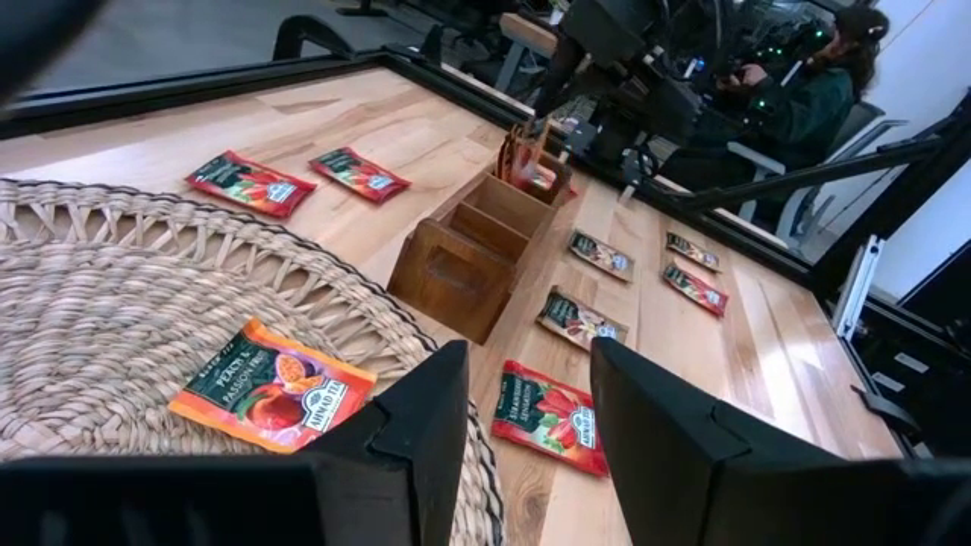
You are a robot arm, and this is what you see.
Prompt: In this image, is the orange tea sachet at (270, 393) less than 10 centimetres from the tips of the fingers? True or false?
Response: False

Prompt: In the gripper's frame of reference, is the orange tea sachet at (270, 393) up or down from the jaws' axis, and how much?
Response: 7.6 centimetres down

